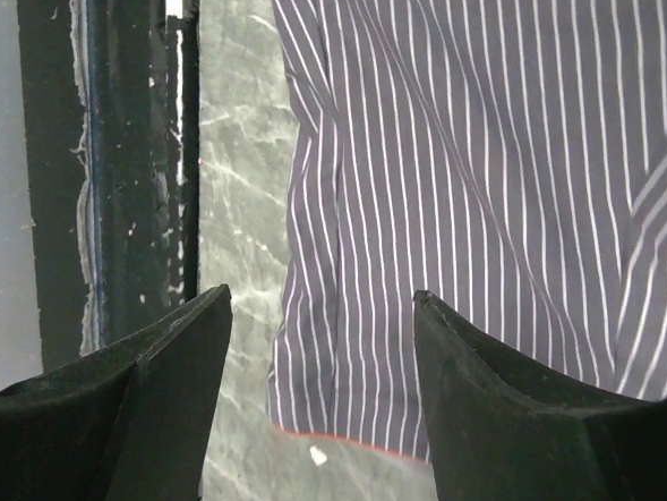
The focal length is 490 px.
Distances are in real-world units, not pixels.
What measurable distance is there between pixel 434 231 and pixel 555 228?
4.7 centimetres

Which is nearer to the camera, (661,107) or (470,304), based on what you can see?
(661,107)

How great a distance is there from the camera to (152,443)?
89 millimetres

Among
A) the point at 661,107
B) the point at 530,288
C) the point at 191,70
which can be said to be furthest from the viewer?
the point at 191,70

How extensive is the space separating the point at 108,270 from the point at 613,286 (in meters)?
0.26

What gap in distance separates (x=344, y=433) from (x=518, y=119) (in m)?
0.16

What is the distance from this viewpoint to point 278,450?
10.16 inches

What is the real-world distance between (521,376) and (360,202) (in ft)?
0.47

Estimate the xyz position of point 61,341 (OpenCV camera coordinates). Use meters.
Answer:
(-0.170, 0.057, 0.308)

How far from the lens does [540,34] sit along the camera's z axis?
7.03 inches

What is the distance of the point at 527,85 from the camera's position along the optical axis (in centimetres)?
18.3

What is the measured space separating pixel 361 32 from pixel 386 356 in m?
0.14

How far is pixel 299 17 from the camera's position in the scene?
21.6cm

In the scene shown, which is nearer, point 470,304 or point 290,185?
point 470,304

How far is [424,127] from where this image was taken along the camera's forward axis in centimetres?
20.1

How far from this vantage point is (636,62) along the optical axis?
16.8cm

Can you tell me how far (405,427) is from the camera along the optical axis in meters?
0.23

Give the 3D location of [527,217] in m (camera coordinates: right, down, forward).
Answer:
(0.076, -0.013, 0.191)

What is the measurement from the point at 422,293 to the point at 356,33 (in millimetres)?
120

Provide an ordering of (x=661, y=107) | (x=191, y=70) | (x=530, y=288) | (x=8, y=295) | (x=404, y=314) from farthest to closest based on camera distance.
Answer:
1. (x=8, y=295)
2. (x=191, y=70)
3. (x=404, y=314)
4. (x=530, y=288)
5. (x=661, y=107)

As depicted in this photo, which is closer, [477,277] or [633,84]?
[633,84]

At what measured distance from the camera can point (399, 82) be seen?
7.98 inches

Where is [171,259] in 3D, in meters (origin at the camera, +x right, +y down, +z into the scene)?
(-0.088, 0.004, 0.267)
